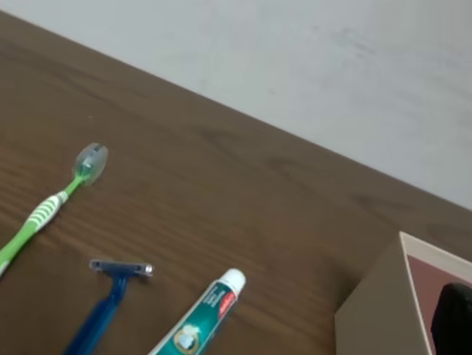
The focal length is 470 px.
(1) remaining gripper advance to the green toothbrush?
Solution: Looks like 280mm.
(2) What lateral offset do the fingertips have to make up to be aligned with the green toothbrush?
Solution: Close to 91mm to the left.
